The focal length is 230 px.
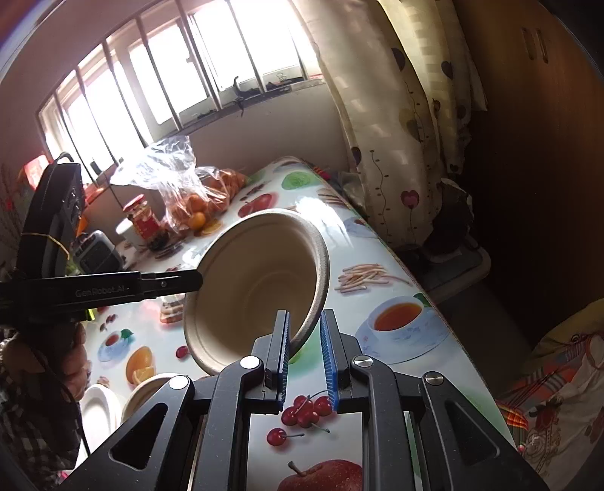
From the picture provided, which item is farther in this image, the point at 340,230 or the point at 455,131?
the point at 455,131

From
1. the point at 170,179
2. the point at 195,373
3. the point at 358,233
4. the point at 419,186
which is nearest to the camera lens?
the point at 195,373

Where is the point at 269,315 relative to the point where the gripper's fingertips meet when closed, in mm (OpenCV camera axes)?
(-28, 11, 57)

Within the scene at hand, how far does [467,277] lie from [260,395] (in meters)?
0.695

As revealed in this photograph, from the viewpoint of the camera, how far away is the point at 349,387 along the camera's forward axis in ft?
0.234

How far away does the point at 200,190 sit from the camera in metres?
0.476

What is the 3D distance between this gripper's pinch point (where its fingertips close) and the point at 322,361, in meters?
0.094

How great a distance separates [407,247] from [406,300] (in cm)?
32.2

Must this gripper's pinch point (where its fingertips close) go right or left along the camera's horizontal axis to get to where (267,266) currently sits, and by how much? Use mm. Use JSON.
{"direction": "left", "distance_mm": 31}

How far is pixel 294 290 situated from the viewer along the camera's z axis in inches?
7.33

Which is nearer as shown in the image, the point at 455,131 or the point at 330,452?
the point at 330,452

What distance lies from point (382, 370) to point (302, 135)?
70.8 cm

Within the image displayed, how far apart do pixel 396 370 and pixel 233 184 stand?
526 millimetres

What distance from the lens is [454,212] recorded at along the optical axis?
0.514 metres

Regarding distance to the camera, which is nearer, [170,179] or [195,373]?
[195,373]

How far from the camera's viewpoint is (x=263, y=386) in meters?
0.072

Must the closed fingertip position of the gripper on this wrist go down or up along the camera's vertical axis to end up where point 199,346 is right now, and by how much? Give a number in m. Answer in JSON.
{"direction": "down", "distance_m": 0.029}

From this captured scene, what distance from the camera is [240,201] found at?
1.730ft

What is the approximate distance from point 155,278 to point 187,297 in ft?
0.129

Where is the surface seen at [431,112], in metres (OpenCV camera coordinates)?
(0.428, -0.476, 0.569)

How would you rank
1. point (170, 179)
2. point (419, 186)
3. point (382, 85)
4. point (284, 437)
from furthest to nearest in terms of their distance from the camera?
point (170, 179) > point (419, 186) > point (382, 85) > point (284, 437)

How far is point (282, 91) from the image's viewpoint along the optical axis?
566mm

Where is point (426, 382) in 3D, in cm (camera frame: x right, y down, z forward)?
(4.3, 4.3, 6.3)

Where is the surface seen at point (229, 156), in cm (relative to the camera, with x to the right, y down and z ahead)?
(-21.9, -30.4, 63.6)

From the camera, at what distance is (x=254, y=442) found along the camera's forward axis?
0.156 m

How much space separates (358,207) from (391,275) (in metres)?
0.400

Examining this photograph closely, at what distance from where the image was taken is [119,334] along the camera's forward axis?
12.16 inches
